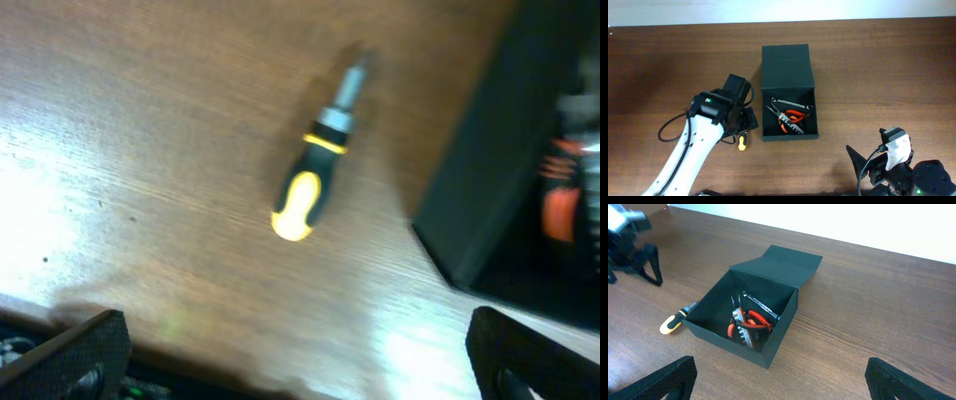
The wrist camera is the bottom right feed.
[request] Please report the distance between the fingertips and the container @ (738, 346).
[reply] Distance is 271 millimeters.
